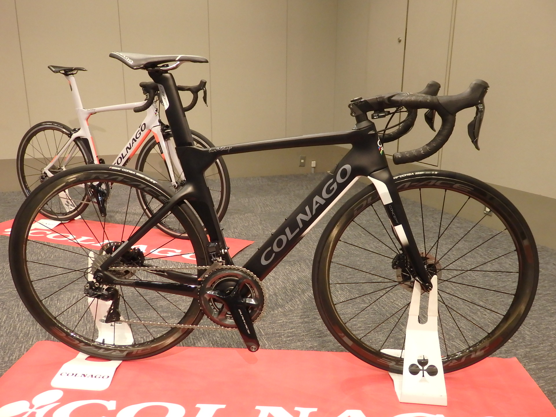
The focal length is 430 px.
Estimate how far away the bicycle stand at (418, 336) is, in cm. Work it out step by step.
Opposite edges: (415, 281), (425, 404)
Actual size ≈ 39.1 cm
Size in pixels = √((425 − 415)² + (404 − 281)²) = 123 px
Distance from the camera = focal length × actual size ÷ size in pixels = 430 × 39.1 ÷ 123 = 136.7 cm
